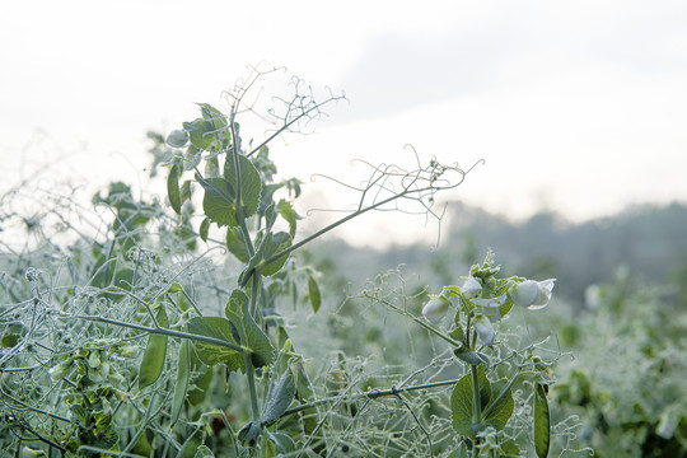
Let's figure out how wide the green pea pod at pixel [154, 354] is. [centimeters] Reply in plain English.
For the green pea pod at pixel [154, 354], the width is 1.6 cm.

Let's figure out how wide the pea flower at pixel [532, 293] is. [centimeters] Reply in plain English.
For the pea flower at pixel [532, 293], the width is 2.0 cm.

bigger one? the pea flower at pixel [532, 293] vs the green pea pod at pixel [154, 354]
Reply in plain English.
In the comparison of the pea flower at pixel [532, 293] and the green pea pod at pixel [154, 354], the larger is the green pea pod.

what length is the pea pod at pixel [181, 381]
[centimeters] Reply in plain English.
The overall length of the pea pod at pixel [181, 381] works out to 6.3 cm.

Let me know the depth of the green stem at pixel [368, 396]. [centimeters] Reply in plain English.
The depth of the green stem at pixel [368, 396] is 73.2 cm.

